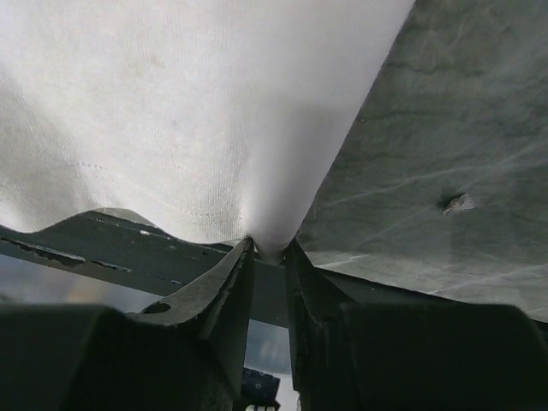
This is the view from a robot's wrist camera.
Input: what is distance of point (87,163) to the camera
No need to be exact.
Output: 11cm
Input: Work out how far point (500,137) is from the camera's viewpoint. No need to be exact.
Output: 8cm
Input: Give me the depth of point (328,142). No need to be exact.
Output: 8cm
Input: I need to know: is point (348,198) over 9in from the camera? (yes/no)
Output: No
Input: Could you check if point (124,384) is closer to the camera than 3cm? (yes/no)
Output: No
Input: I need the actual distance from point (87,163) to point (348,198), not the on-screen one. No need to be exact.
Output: 9cm
